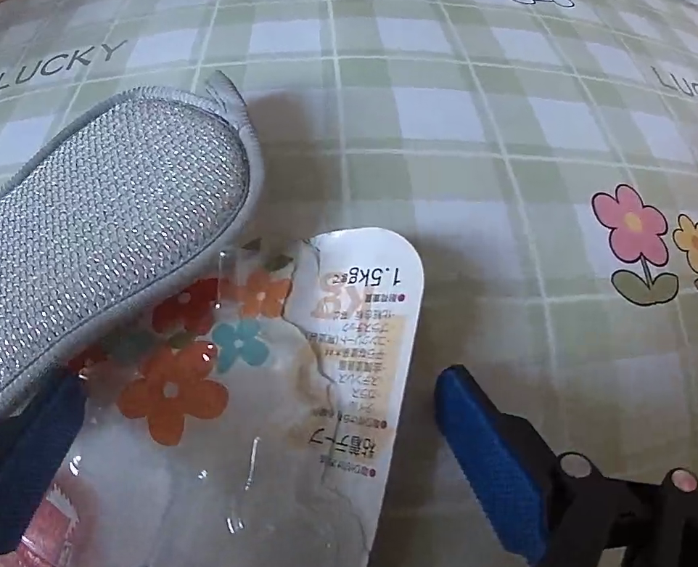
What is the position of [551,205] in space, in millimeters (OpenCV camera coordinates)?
(79, -28, 158)

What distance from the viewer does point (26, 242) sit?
11.8cm

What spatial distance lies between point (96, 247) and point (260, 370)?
6.2cm

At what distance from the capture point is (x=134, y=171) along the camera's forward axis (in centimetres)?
13.2

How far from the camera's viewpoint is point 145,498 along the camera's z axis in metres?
0.099

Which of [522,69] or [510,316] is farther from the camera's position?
[522,69]

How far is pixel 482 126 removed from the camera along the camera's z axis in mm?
174

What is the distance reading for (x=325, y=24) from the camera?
0.673ft

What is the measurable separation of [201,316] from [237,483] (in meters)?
0.051

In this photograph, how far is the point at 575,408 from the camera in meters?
0.125

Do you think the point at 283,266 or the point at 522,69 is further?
the point at 522,69

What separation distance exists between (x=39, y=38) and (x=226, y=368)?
265 millimetres

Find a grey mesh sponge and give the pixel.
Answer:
(71, 266)

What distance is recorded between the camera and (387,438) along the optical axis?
10.5cm

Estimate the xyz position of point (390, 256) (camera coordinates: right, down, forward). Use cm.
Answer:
(1.2, -0.7, 12.6)

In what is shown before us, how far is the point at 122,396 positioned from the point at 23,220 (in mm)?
73

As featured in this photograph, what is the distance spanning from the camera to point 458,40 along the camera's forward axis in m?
0.204
